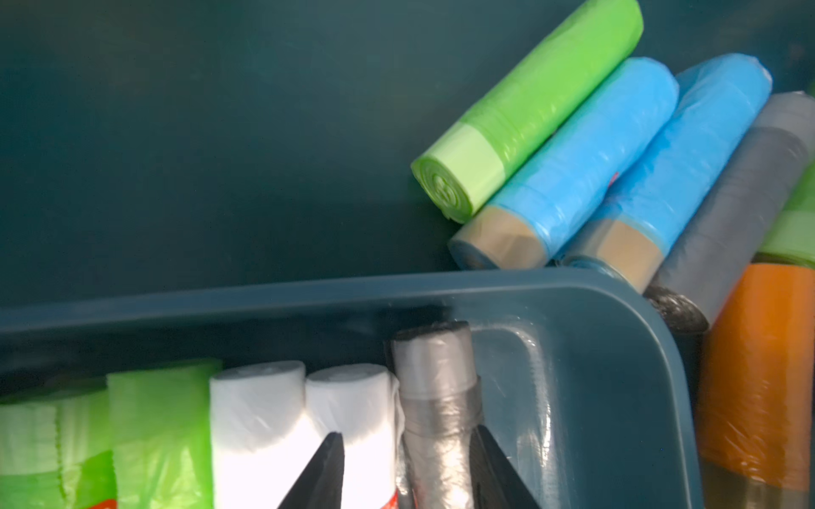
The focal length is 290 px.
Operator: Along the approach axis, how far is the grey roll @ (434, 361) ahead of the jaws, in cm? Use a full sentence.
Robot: Along the gripper's pointing direction, the grey roll @ (434, 361) lies ahead of the fingertips by 3.7 cm.
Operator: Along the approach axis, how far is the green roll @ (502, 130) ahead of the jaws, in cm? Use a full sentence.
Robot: Along the gripper's pointing direction, the green roll @ (502, 130) lies ahead of the fingertips by 10.8 cm.
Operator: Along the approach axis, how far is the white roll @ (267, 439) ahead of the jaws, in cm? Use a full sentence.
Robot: Along the gripper's pointing direction, the white roll @ (267, 439) lies ahead of the fingertips by 2.0 cm.
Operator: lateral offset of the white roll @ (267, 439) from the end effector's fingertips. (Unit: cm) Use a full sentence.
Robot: The left-right offset of the white roll @ (267, 439) with respect to the end effector is 6.1 cm to the left.
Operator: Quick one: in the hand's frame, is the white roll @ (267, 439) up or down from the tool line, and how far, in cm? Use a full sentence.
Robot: The up/down move of the end effector in its own frame that lines it up with the white roll @ (267, 439) is 3.4 cm down.
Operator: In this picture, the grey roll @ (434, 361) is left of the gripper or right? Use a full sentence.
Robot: Relative to my fingers, the grey roll @ (434, 361) is on my right.
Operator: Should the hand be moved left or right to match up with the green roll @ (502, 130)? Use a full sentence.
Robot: In this image, the green roll @ (502, 130) sits on the gripper's right.
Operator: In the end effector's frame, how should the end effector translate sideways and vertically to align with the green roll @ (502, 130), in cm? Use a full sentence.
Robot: Move the gripper 5.4 cm to the right and 8.1 cm up.
